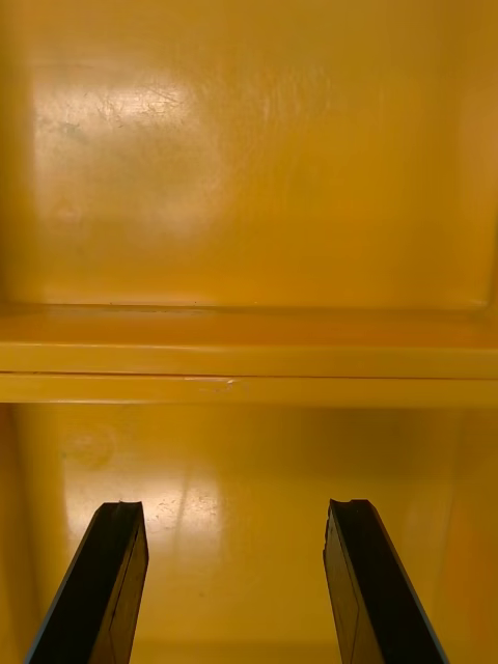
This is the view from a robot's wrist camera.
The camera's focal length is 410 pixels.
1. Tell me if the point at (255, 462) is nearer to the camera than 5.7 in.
no
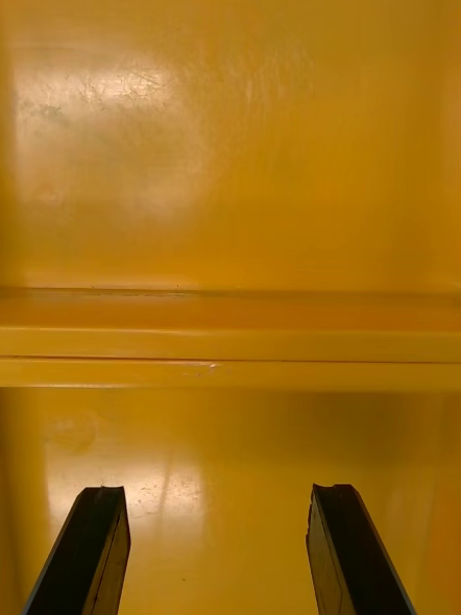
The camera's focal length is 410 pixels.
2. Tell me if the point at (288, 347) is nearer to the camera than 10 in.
yes
